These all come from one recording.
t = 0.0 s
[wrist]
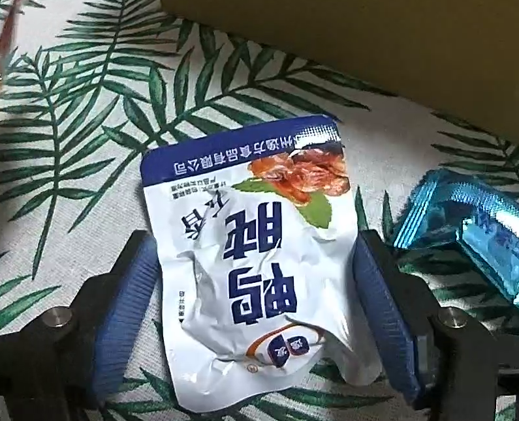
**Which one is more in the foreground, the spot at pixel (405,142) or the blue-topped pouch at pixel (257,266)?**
The blue-topped pouch at pixel (257,266).

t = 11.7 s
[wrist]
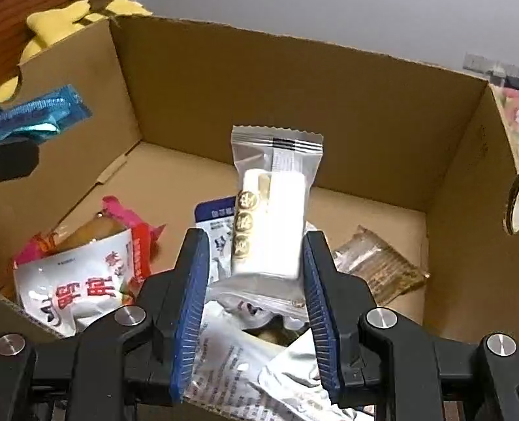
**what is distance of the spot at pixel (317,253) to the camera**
11.1 centimeters.

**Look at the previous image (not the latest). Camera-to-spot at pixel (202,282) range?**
11.4 centimeters.

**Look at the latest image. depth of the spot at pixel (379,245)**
26.4 centimeters.

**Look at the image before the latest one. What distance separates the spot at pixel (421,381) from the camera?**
7.0 centimeters.

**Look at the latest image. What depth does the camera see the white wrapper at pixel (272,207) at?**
13.1 centimeters.

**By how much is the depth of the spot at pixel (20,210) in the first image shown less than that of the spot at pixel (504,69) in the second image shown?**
146.6 centimeters.

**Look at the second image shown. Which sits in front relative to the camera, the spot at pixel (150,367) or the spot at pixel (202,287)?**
The spot at pixel (150,367).

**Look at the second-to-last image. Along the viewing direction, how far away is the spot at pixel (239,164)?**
12.9 centimeters.

